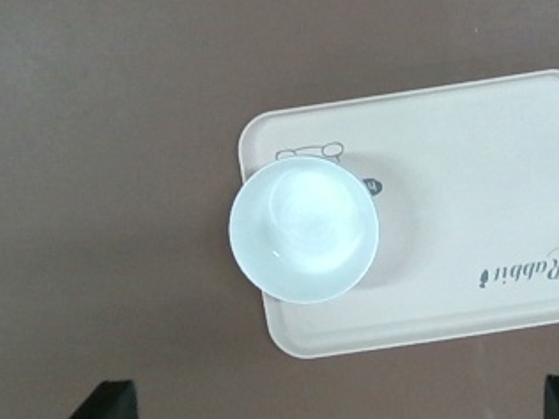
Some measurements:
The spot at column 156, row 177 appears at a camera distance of 25 inches.
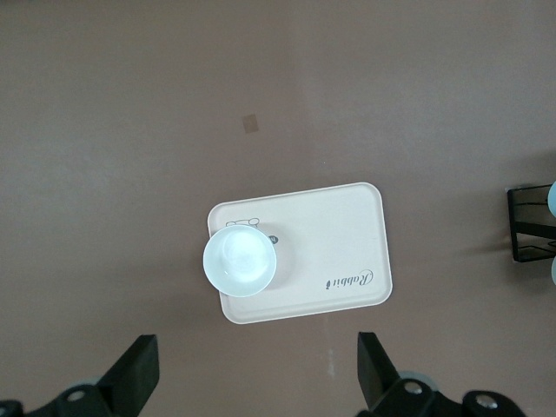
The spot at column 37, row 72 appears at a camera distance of 23 inches.
